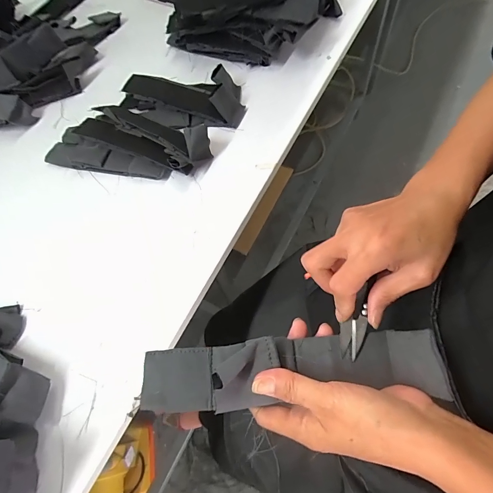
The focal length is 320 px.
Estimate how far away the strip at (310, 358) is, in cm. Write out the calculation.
Edge pixels: (144, 379), (444, 364)
Actual size ≈ 21.9 cm
Size in pixels = sqrt((444 - 144)^2 + (379 - 364)^2) = 300 px
Distance from the camera = focal length * actual size / size in pixels = 320 * 21.9 / 300 = 23.4 cm
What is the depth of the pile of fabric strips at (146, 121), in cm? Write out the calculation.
Edge pixels: (55, 144), (241, 121)
Actual size ≈ 28.2 cm
Size in pixels = sqrt((241 - 55)^2 + (144 - 121)^2) = 187 px
Distance from the camera = focal length * actual size / size in pixels = 320 * 28.2 / 187 = 48.3 cm
